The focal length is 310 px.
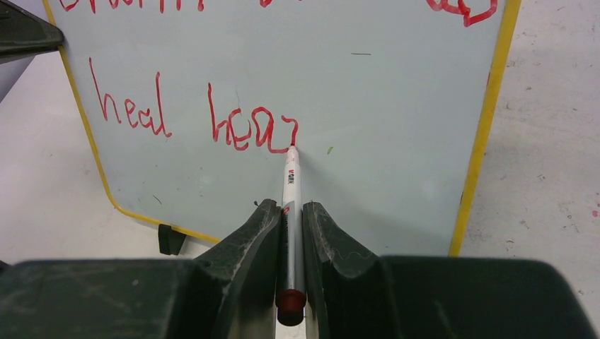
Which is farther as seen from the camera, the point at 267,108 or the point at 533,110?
the point at 533,110

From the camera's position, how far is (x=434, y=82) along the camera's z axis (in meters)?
0.162

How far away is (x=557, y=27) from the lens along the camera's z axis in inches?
12.74

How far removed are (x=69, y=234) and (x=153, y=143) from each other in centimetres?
21.5

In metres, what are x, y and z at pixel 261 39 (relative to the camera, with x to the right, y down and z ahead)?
(-0.023, -0.083, 0.194)

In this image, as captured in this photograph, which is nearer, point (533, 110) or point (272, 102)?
point (272, 102)

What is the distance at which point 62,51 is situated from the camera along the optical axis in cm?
27.8

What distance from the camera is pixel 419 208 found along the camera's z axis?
19.3cm

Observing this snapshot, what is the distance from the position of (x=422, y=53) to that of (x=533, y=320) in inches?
6.16

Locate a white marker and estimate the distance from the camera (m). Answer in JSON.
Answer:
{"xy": [290, 180], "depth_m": 0.168}

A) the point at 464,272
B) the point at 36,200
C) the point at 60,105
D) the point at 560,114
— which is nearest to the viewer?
the point at 464,272

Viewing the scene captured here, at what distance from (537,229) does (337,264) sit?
0.265m

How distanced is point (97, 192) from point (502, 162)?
1.521 ft

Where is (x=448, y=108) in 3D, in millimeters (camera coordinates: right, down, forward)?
(81, -33, 164)

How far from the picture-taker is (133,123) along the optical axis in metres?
0.277

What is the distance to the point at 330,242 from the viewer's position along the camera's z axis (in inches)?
3.46

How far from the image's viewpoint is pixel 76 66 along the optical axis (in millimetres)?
278

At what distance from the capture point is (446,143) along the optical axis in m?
0.171
